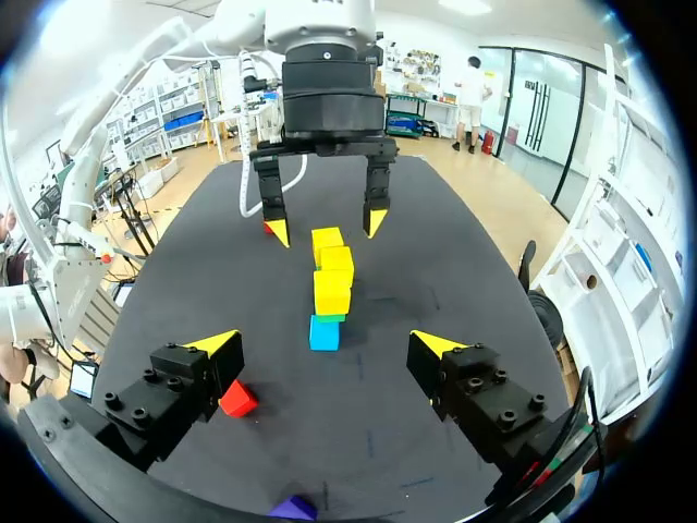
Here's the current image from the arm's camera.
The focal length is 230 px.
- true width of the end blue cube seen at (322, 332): 3 centimetres
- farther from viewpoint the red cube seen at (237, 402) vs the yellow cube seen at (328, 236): the yellow cube
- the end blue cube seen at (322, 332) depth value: 23 centimetres
